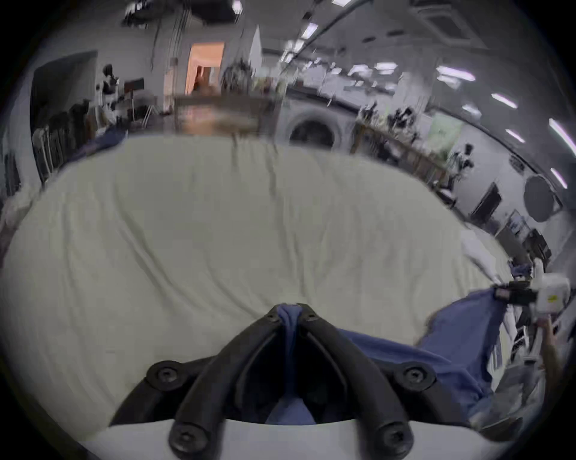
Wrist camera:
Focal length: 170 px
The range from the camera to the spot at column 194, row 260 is 24.0 cm.
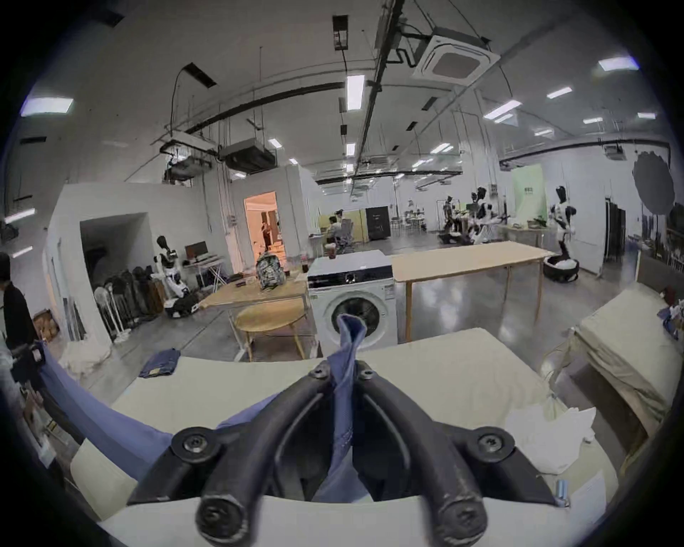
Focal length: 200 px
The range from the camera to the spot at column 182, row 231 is 443.9 cm.
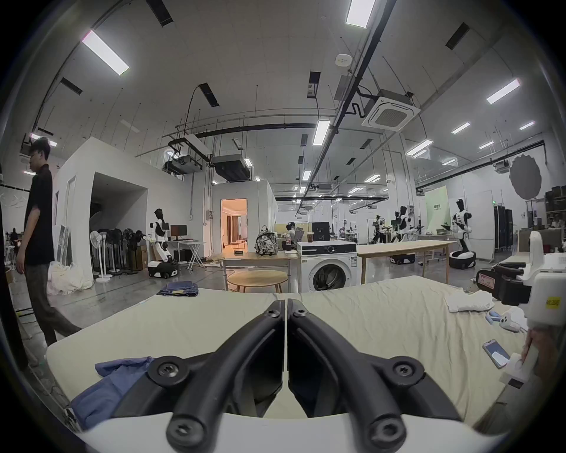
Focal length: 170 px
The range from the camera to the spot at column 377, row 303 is 79.6 cm.
